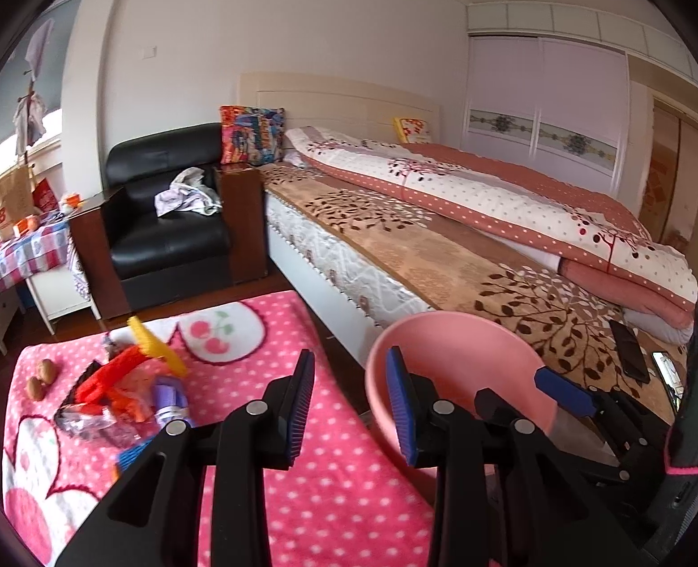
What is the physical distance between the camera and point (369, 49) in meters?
1.572

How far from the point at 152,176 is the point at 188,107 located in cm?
49.6

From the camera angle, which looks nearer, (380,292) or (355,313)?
(380,292)

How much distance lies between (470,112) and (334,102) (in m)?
1.718

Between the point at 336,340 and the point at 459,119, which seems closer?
the point at 336,340

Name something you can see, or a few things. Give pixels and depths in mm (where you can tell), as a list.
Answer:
- bed (438, 259): 534 mm
- red wrapper (112, 380)
- black armchair (170, 232): 986 mm
- purple wrapper (170, 398): 210 mm
- checked side table (27, 259)
- pink bucket (461, 321): 352 mm

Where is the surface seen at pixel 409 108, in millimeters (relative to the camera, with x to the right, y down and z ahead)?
(515, -1489, 1960)

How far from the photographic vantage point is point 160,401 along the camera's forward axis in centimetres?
20.7

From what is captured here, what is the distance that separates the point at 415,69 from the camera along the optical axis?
1.849 m

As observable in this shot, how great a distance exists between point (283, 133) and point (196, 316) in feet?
4.881

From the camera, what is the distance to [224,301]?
1168 mm

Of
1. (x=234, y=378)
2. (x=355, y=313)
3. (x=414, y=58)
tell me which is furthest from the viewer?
(x=414, y=58)

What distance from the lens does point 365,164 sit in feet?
3.118

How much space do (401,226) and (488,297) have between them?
31.3 centimetres

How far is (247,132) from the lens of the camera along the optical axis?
1.309 m

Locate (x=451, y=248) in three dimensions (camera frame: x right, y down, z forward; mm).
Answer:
(224, -78, 573)

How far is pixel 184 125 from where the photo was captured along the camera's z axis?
1.260 meters

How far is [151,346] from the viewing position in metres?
0.218
